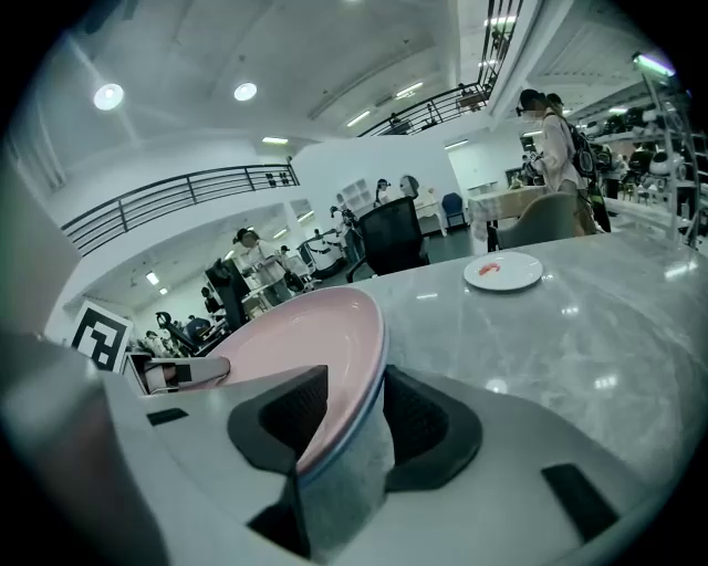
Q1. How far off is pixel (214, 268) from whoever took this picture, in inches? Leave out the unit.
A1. 36.7

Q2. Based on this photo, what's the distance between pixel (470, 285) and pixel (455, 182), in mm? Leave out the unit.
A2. 3948

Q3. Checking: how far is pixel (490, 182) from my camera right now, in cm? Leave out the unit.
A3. 398.3

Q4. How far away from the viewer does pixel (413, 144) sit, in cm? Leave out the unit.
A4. 288.7

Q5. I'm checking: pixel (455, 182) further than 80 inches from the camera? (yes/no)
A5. Yes

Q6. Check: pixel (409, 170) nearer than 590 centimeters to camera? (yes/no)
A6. Yes

